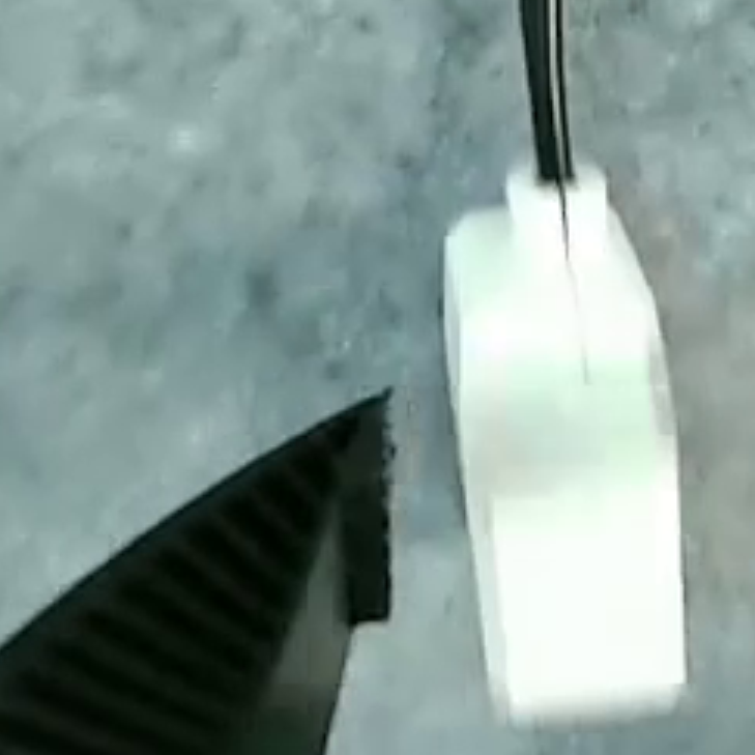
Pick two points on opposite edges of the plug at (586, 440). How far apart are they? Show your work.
Physical span: about 2.0 cm
Endpoints: (462, 457), (674, 429)
Apparent span = sqrt((674 - 462)^2 + (457 - 429)^2) = 214 px
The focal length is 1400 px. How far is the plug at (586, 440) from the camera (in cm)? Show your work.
Distance = focal length * physical span / apparent span = 1400 * 2.0 / 214 = 13.1 cm
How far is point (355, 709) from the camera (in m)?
0.19
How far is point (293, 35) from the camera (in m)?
0.14
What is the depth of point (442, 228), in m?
0.15
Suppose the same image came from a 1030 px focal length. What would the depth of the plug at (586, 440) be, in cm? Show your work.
Distance = focal length * physical span / apparent span = 1030 * 2.0 / 214 = 9.6 cm
